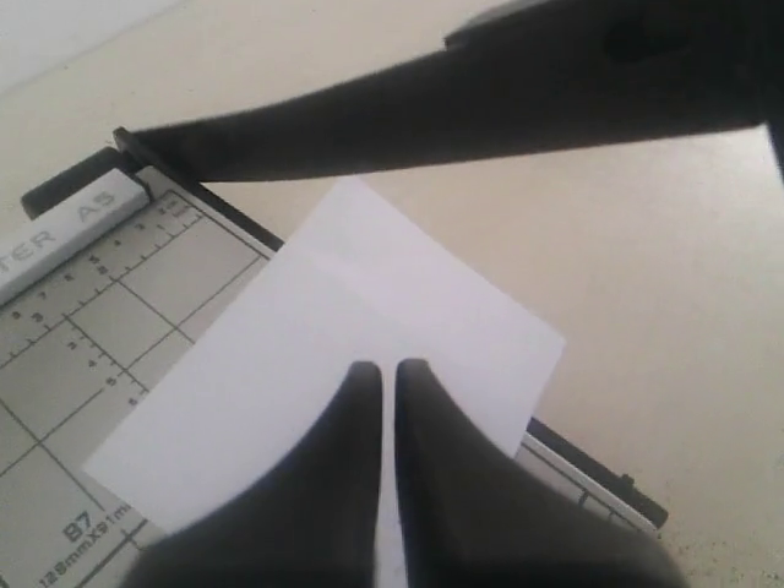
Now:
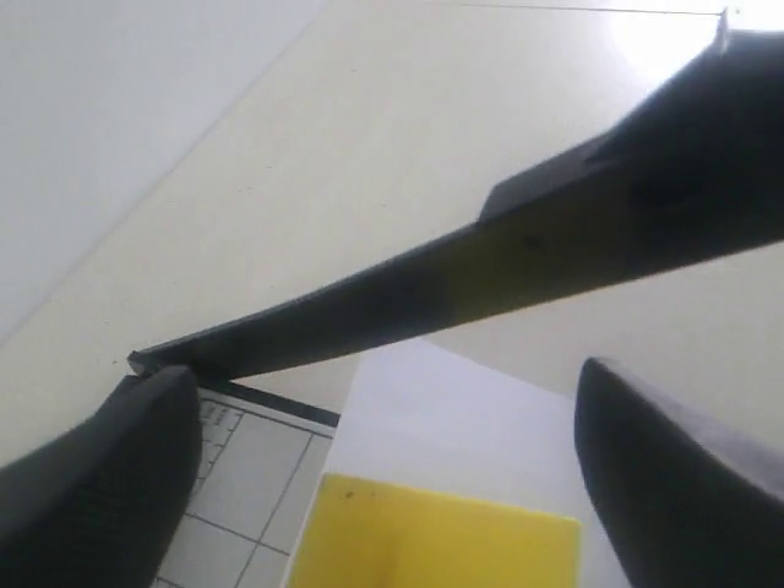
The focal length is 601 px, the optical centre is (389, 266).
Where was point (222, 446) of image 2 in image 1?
[173, 236]
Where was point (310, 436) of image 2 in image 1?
[255, 257]
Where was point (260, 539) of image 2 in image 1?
[177, 325]
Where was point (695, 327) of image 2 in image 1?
[662, 290]
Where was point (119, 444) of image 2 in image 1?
on the gripper
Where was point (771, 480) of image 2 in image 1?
on the gripper
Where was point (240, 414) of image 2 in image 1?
[200, 216]
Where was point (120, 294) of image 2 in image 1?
[132, 79]
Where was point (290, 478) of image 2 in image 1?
[224, 285]
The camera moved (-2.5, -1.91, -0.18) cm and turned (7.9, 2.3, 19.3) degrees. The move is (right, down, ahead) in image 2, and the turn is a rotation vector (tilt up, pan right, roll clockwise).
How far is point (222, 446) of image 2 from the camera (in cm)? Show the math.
Match in image 1: (173, 236)
Lens distortion: small
Corrected for the turn = (173, 236) rotated by (-7.9, -2.3, -19.3) degrees = (160, 397)
Shift in x = 160 - 222 = -62 px
Pixels from centre = 160 - 389 = -229 px
Depth = (focal length * move right - pixels from centre * move ahead) / shift = (601 * (-2.5) - (-229) * (-0.18)) / (-62) = (-1502.5 - 41.22) / (-62) = -1543.72 / (-62) = 24.9 cm
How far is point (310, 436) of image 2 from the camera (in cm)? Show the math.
Match in image 1: (255, 257)
Lens distortion: small
Corrected for the turn = (255, 257) rotated by (-7.9, -2.3, -19.3) degrees = (247, 389)
Shift in x = 247 - 310 = -63 px
Pixels from centre = 247 - 389 = -142 px
Depth = (focal length * move right - pixels from centre * move ahead) / shift = (601 * (-2.5) - (-142) * (-0.18)) / (-63) = (-1502.5 - 25.56) / (-63) = -1528.06 / (-63) = 24.3 cm
